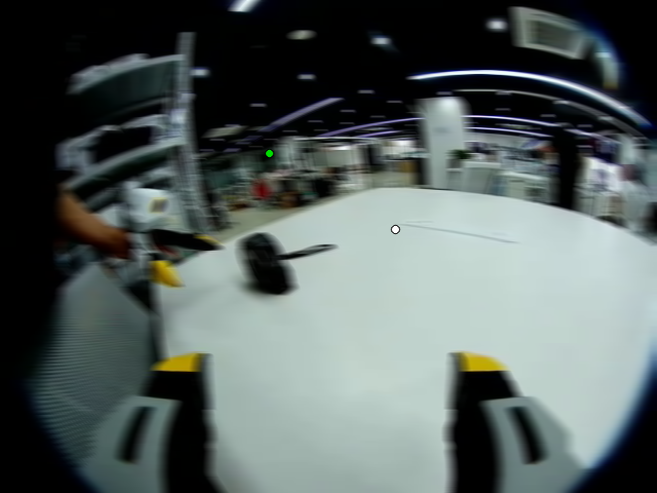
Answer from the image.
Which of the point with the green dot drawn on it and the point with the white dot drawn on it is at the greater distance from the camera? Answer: The point with the green dot drawn on it
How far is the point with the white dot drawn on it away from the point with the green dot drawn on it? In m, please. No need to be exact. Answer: 6.1 m
